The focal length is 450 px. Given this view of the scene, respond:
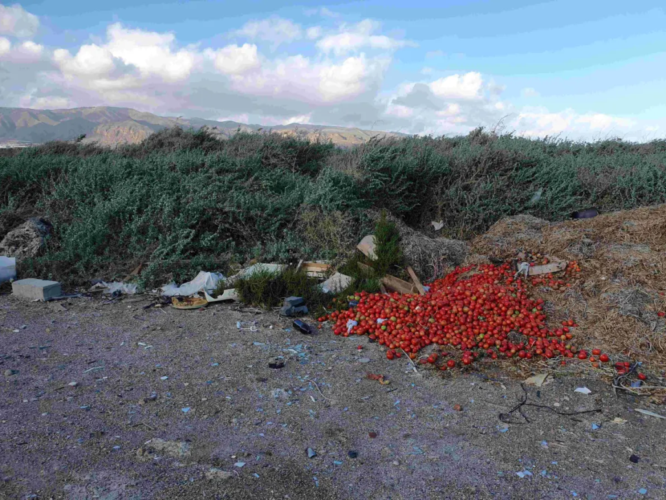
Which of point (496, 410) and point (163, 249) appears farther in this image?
point (163, 249)

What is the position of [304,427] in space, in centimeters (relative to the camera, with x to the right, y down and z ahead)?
(-19, 119, 306)

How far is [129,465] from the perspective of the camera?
2590 mm

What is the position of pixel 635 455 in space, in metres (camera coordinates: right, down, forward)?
(1.84, 1.25, 2.77)

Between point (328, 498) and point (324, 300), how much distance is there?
308 cm

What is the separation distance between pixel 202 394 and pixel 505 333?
2.77 metres

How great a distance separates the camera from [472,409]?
329cm

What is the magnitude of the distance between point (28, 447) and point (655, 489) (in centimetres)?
359

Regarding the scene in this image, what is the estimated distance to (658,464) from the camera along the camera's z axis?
2689 mm

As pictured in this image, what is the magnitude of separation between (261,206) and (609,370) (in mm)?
5014

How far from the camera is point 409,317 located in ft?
15.1

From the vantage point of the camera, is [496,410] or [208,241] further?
[208,241]

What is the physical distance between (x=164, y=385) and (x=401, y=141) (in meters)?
7.95

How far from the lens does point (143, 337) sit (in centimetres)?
453

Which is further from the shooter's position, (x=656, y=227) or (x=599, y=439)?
(x=656, y=227)

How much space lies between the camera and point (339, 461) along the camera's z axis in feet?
8.89

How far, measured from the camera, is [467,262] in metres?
6.37

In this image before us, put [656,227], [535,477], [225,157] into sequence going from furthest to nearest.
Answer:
[225,157]
[656,227]
[535,477]

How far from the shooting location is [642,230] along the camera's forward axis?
6047 mm

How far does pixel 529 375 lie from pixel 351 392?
152 centimetres

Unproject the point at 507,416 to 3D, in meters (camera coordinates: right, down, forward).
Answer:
(1.23, 1.17, 3.20)

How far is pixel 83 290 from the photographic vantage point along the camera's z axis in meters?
5.95

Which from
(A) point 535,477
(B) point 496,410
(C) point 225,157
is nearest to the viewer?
(A) point 535,477
